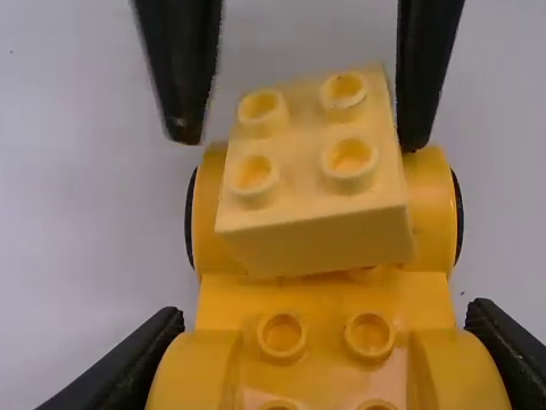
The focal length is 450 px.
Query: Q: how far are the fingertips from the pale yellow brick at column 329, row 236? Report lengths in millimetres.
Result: 29 mm
